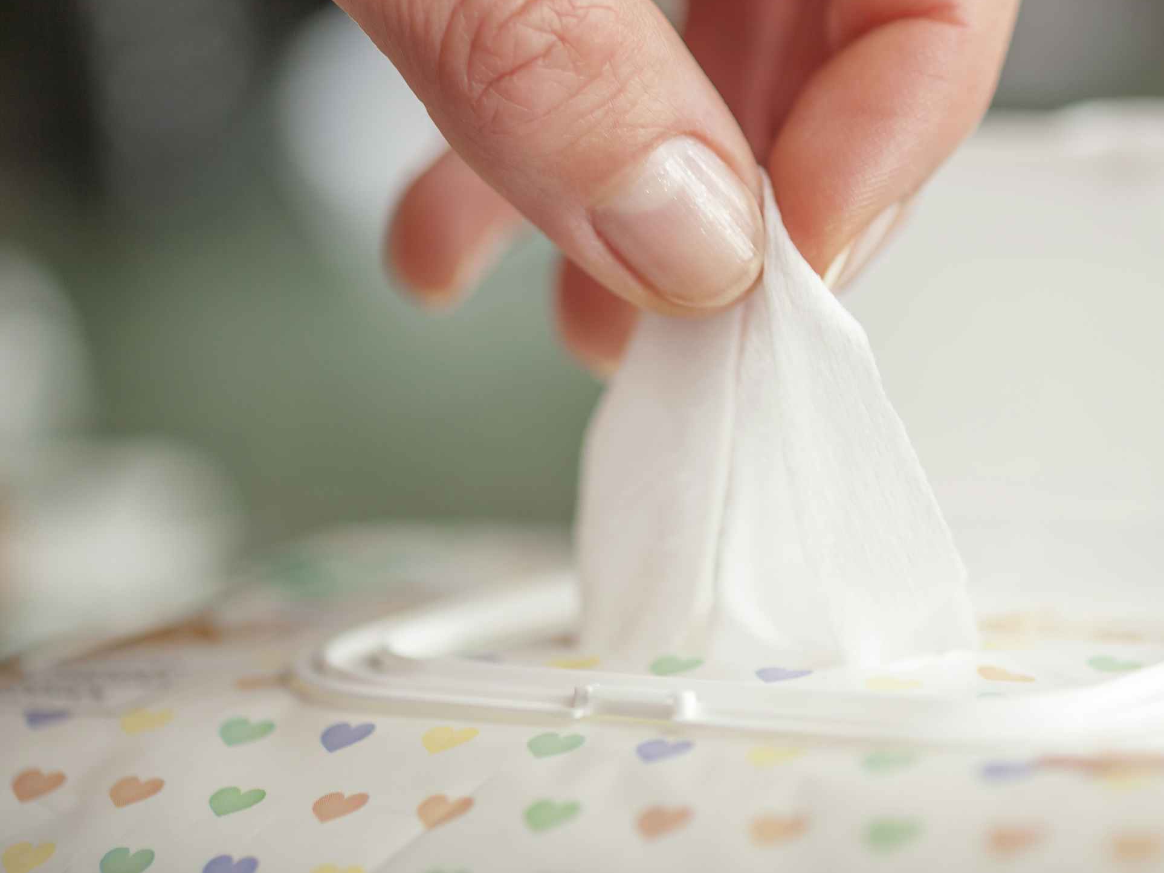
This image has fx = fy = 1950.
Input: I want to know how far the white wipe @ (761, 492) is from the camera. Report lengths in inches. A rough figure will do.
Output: 8 inches
